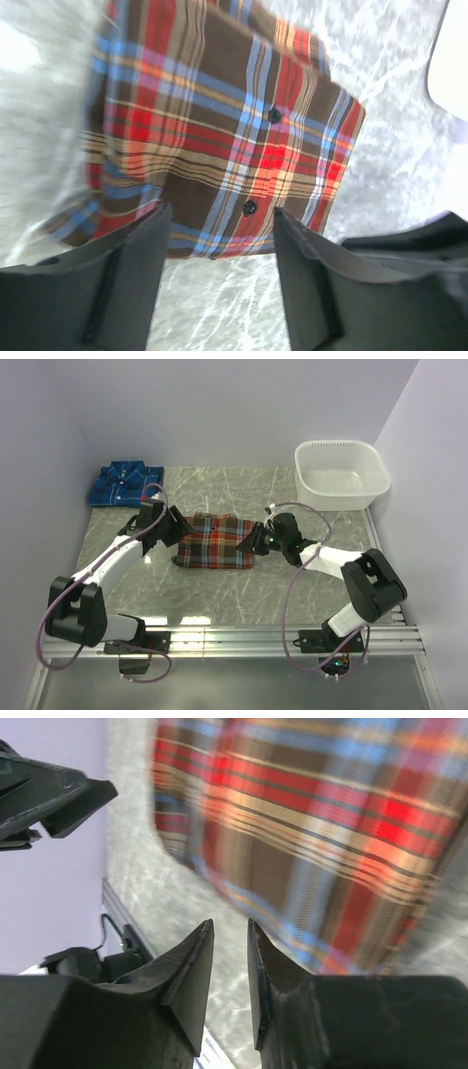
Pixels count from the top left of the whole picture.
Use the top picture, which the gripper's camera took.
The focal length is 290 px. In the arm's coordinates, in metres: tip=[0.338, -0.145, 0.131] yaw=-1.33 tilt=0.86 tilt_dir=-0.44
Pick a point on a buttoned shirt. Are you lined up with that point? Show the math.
Buttoned shirt: pixel (241, 124)
Spot straight below the gripper: (156, 175)
Error right in the picture ≈ 0.072 m
Error up in the picture ≈ 0.037 m
Picture right, in the arm's axes = (cos(yaw), sin(yaw)) = (cos(-1.33), sin(-1.33)) = (0.238, -0.971)
Picture up, in the arm's axes = (-sin(yaw), cos(yaw)) = (0.971, 0.238)
Move = error right × picture right + error up × picture up = 0.072 × (0.238, -0.971) + 0.037 × (0.971, 0.238) = (0.053, -0.061) m
Goal = tip + move = (0.338, -0.145) + (0.053, -0.061) = (0.391, -0.206) m
Distance to move = √(0.053² + (-0.061)²) = 0.081 m
Lined up (within 0.02 m)? 0.081 ≥ 0.02, so no
